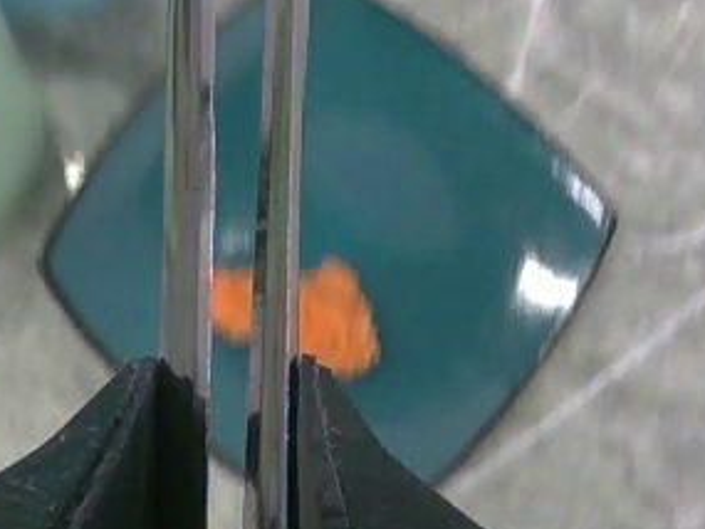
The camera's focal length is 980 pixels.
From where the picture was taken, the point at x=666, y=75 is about 0.443 meters away.
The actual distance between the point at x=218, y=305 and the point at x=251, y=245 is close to 0.026 meters.
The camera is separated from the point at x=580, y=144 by 0.431 meters.
